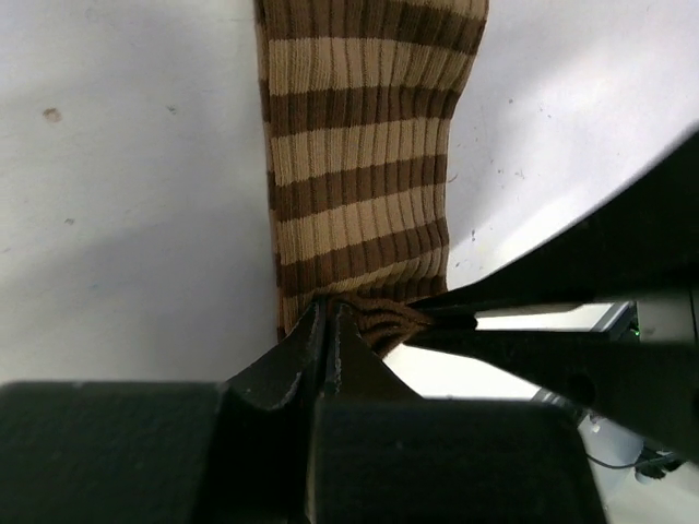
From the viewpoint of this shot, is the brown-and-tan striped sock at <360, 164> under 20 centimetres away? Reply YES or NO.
YES.
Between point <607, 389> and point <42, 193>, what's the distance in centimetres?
12.6
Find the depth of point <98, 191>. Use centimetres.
9.9
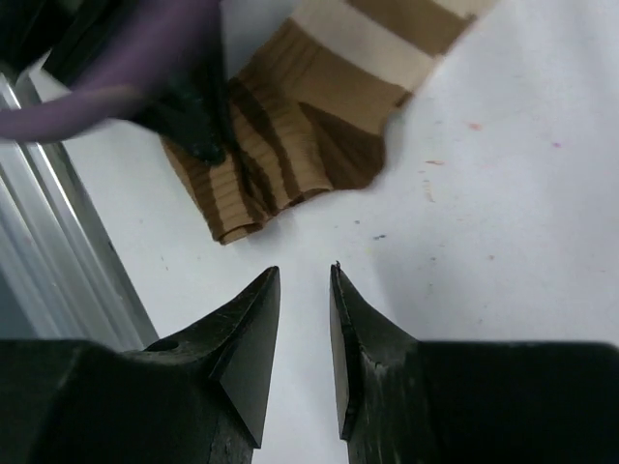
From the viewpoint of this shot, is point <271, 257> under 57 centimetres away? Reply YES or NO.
YES.
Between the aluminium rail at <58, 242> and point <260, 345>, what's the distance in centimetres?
24.5
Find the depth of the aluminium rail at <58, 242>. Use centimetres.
27.8
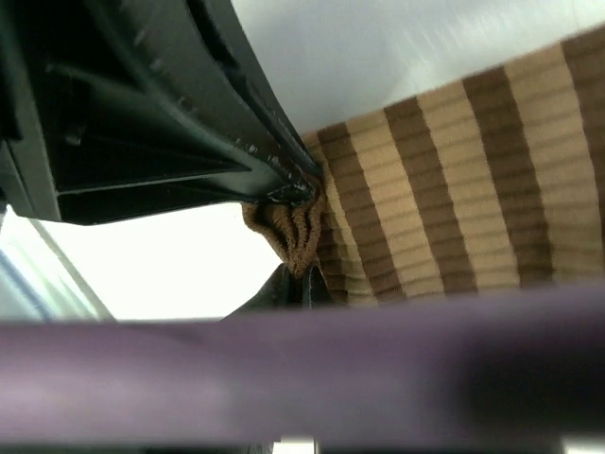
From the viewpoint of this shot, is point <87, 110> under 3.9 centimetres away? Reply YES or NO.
NO.
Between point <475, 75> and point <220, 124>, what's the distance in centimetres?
7.7
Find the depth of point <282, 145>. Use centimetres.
11.1
